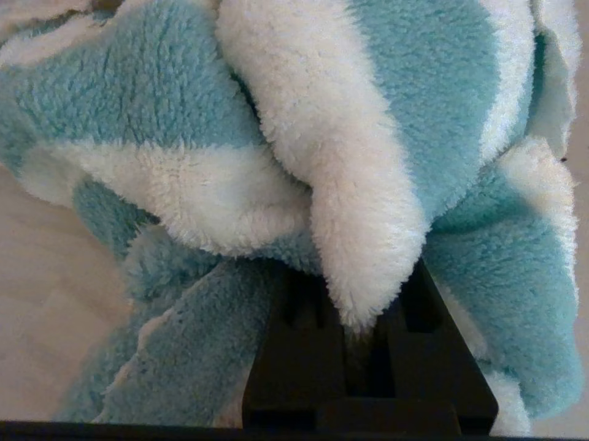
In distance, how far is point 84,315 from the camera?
6.93 inches

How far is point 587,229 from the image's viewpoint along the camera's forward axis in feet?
0.436

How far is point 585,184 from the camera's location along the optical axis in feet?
0.457

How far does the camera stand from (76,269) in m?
0.187

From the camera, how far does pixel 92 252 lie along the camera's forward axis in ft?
0.622

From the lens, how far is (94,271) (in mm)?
184

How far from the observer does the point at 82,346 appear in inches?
6.70
